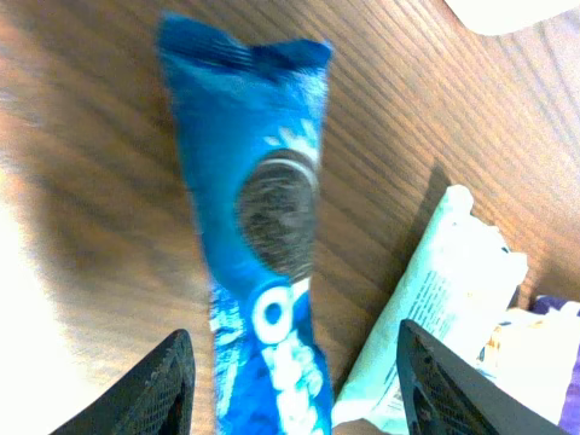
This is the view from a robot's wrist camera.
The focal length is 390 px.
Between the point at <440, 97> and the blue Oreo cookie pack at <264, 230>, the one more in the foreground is the blue Oreo cookie pack at <264, 230>.
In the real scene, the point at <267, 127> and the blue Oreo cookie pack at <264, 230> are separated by 3 centimetres, point to point.
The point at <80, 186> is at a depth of 12 centimetres.
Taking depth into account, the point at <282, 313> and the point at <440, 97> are 16 centimetres apart.
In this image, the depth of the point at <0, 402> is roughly 12 centimetres.
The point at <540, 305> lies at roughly 30 centimetres from the camera.
